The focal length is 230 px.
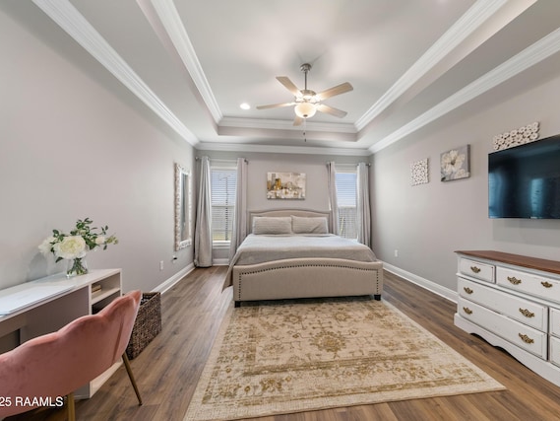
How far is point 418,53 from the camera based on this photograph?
236 centimetres

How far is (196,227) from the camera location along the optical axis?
189 inches

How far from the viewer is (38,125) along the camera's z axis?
156 cm

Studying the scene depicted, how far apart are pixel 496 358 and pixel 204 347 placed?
2.36 m

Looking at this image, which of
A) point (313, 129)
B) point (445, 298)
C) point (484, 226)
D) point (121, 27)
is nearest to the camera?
point (121, 27)

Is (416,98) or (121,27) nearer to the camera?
(121,27)

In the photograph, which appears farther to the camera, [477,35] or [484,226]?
[484,226]

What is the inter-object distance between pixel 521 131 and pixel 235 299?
337 cm

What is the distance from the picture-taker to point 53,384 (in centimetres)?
95

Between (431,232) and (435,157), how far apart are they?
3.48 ft

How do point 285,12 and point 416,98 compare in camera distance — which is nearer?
point 285,12

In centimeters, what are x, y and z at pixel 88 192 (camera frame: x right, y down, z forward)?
(-156, -15, 196)

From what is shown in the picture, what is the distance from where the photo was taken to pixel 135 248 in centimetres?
262

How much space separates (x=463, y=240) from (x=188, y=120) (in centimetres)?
416

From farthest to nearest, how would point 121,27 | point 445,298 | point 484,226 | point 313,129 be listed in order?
point 313,129, point 445,298, point 484,226, point 121,27

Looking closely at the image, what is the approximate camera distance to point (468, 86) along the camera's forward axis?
2.44 m

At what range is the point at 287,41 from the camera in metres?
2.28

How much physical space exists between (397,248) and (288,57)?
11.5ft

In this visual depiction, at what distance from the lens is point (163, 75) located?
2441 millimetres

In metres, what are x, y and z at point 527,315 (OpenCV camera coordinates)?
(1.83, 0.77, 1.59)

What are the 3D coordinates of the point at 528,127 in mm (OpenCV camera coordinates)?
(2276, -752, 1967)

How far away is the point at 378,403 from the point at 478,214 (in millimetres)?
2290

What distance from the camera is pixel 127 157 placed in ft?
8.14
